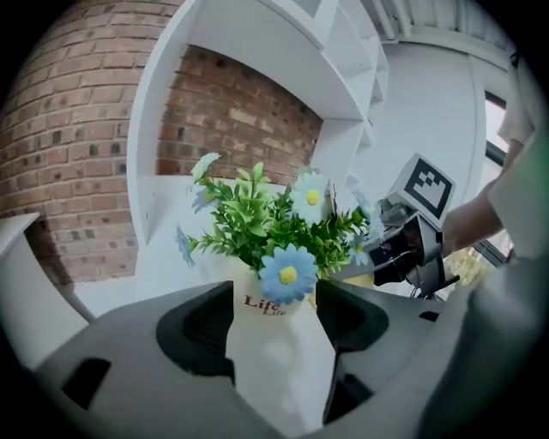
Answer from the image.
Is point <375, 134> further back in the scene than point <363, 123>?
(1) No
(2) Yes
2
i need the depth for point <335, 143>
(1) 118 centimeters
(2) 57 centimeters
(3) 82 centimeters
2
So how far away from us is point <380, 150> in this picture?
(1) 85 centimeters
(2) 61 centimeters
2
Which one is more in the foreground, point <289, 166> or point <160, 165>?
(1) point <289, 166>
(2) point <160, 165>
2
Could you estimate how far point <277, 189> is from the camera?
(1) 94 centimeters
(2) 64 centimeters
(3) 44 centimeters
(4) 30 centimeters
2
